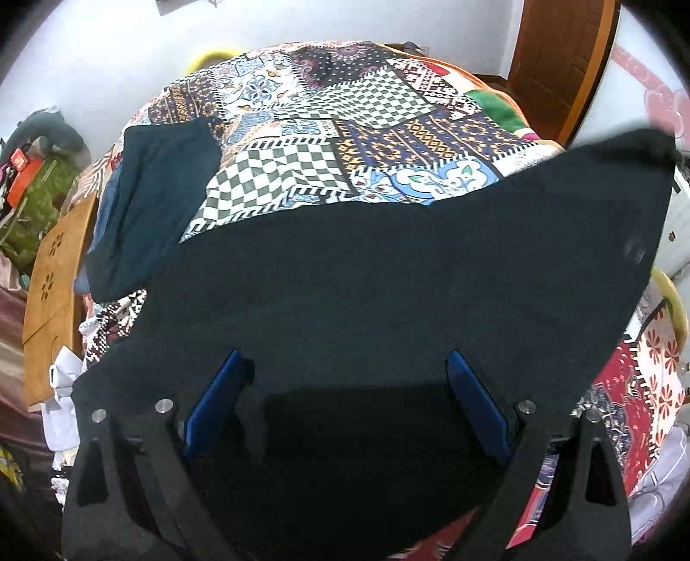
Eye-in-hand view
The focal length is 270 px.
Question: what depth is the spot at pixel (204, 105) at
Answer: approximately 43.8 cm

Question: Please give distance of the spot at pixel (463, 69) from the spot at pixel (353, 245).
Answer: approximately 217.8 cm

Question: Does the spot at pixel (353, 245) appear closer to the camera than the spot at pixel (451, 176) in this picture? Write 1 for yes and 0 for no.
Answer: 1

